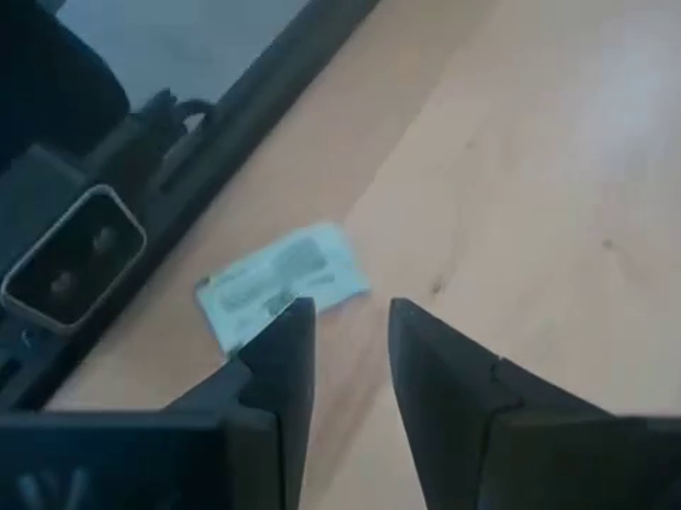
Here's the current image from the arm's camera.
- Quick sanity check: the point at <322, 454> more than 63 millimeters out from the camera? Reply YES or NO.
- YES
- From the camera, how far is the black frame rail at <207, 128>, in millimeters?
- approximately 181 millimeters
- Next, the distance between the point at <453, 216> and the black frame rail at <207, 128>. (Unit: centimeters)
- approximately 10.4 centimeters
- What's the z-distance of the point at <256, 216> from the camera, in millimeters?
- approximately 179 millimeters
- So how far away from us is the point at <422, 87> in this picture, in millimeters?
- approximately 212 millimeters
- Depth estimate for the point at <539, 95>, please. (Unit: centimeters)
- approximately 21.6 centimeters
